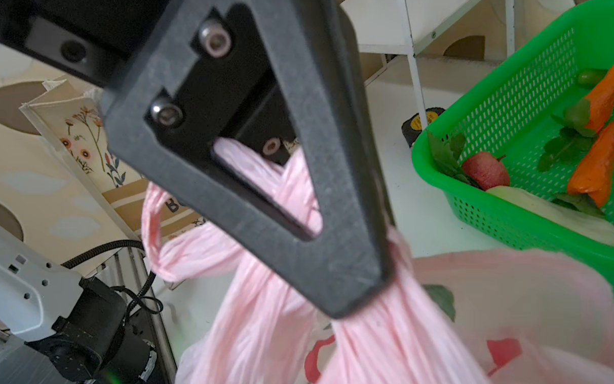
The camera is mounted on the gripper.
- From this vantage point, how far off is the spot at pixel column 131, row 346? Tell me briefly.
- 0.406m, roughly.
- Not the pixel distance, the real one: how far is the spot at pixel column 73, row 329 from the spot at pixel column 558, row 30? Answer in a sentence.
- It's about 0.666m.
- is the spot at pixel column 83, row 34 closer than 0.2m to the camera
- yes
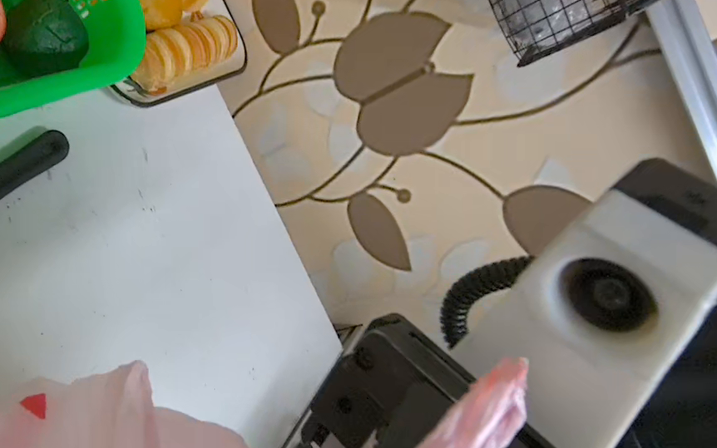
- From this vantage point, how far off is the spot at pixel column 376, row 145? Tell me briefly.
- 0.710m, roughly.
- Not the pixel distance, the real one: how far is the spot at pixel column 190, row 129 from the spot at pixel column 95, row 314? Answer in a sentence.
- It's about 0.245m.
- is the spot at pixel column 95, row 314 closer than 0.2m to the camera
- no
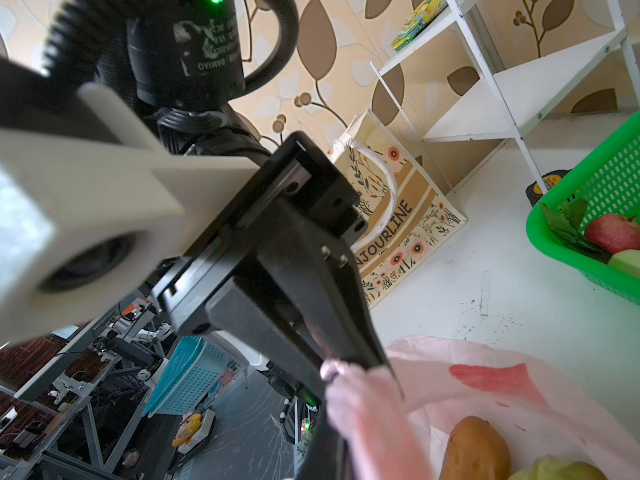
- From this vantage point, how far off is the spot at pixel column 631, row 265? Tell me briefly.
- 0.244m, roughly.
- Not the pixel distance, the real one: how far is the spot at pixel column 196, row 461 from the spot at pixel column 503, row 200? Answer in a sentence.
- It's about 0.916m.
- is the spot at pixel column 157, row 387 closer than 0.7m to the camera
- no
